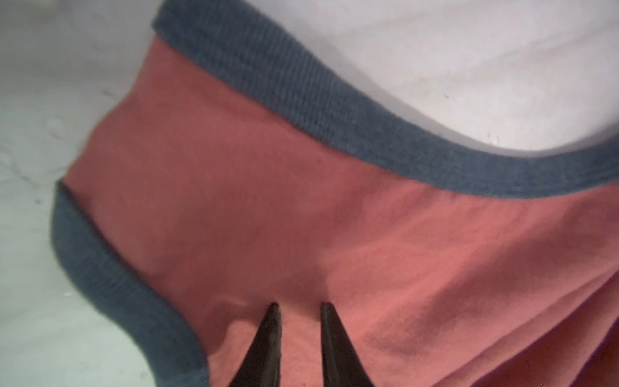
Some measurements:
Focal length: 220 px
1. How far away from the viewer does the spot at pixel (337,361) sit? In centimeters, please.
The z-distance from the camera to the spot at pixel (337,361) is 6.6 cm.
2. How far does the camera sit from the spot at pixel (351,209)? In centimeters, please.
From the lens, the spot at pixel (351,209) is about 8.6 cm away.
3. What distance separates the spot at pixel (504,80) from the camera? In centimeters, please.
In this image, the depth of the spot at pixel (504,80) is roughly 8.6 cm.
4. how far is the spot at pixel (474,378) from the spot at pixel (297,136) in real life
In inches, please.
Measured point to point, the spot at pixel (297,136) and the spot at pixel (474,378) are 6.8 in apart.
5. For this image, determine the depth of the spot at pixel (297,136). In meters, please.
The spot at pixel (297,136) is at a depth of 0.073 m.
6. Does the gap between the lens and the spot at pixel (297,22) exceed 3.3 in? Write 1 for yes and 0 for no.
0
